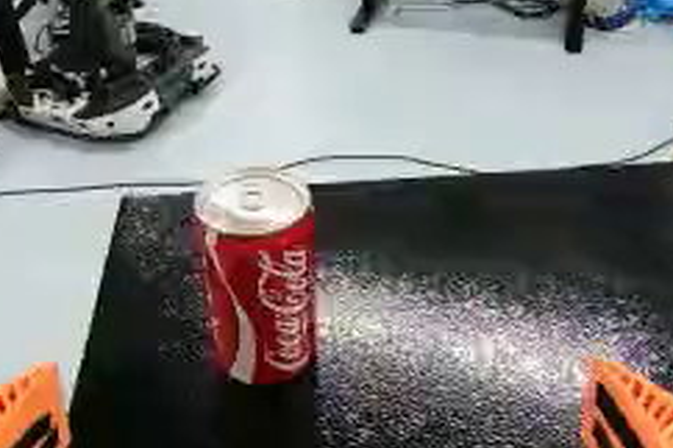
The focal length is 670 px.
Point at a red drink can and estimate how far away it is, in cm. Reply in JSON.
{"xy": [254, 282], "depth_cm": 31.4}
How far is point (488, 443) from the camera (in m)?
0.326
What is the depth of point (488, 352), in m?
0.370
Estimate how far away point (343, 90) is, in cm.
240.8
